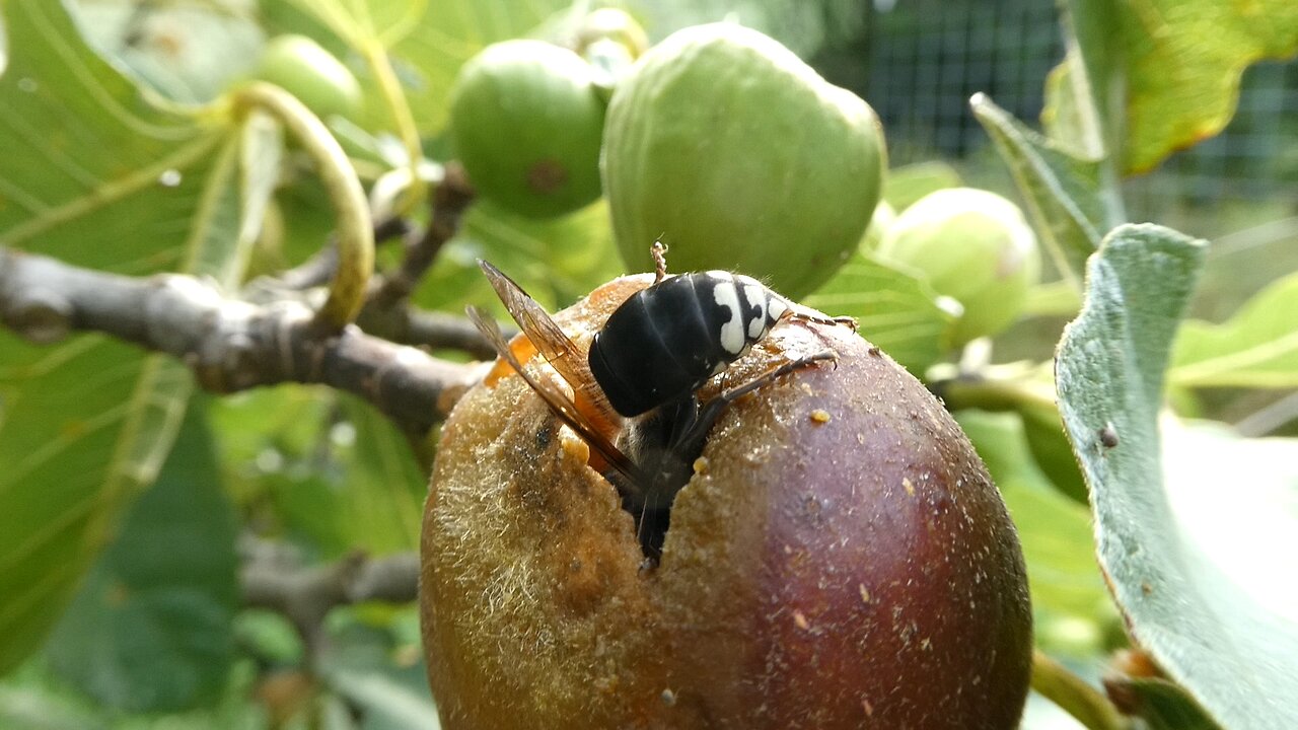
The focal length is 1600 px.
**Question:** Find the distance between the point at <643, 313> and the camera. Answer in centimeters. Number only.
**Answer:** 13.5

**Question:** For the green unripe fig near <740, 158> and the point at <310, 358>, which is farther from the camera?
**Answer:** point at <310, 358>

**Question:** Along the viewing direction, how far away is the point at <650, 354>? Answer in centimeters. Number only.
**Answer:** 13.2

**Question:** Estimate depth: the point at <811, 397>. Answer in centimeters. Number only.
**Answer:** 12.9

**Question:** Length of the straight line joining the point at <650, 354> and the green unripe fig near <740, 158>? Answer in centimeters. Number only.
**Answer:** 5.4

